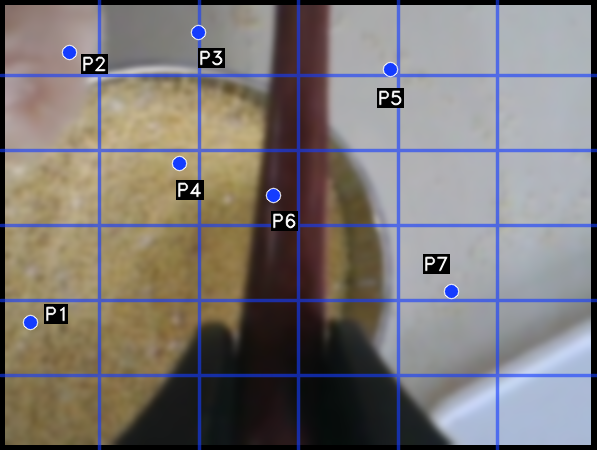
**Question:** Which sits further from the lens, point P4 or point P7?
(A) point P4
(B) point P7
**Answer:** B

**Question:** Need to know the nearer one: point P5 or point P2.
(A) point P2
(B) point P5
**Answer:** A

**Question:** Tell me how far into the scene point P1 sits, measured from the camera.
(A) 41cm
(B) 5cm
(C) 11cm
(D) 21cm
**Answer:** D

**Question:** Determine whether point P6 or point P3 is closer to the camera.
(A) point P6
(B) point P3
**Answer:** A

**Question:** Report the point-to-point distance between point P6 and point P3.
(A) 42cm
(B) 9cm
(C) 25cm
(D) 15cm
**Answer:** D

